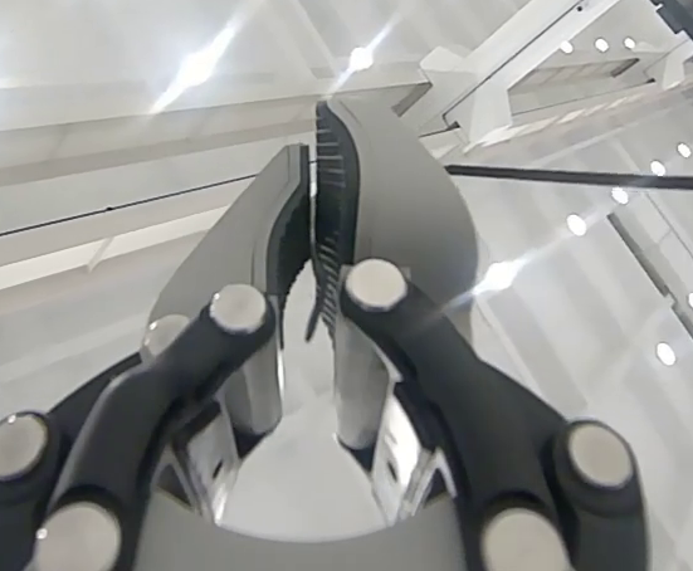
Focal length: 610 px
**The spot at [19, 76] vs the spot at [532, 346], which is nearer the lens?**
the spot at [19, 76]

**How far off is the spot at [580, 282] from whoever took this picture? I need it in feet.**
about 23.3 ft

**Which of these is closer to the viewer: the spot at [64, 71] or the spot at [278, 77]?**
the spot at [64, 71]

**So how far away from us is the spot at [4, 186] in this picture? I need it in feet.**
about 18.1 ft

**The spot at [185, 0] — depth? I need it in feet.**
about 17.9 ft

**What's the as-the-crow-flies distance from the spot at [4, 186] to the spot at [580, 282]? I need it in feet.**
about 20.3 ft

